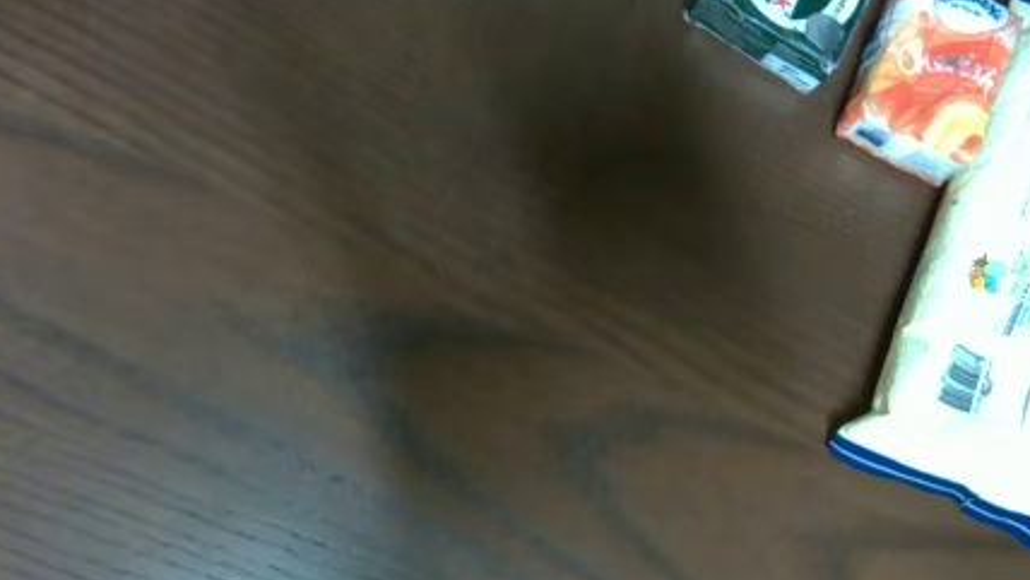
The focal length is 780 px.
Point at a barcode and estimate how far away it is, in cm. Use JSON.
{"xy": [963, 379], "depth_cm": 29.5}
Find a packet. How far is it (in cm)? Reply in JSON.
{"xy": [937, 54], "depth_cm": 30.0}
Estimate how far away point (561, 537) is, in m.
0.28
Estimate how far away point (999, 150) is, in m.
0.30
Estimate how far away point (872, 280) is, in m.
0.32
